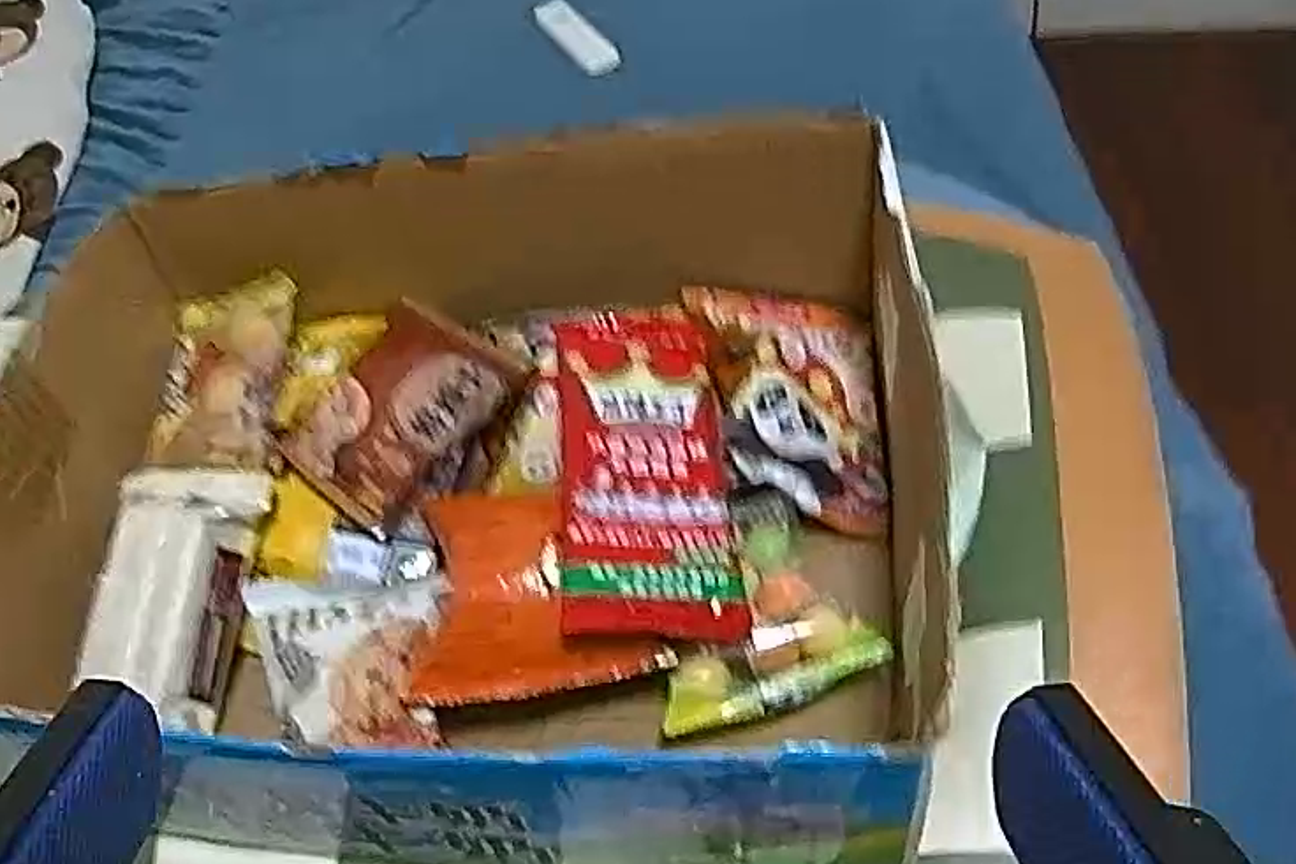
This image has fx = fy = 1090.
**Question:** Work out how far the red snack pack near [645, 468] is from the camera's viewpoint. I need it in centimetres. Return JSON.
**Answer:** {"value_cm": 35.8}

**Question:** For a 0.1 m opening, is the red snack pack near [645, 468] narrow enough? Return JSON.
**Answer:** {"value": true}

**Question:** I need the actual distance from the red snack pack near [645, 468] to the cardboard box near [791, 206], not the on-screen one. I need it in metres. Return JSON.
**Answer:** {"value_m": 0.130}

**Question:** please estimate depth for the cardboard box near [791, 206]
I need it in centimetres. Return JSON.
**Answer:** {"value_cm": 41.8}

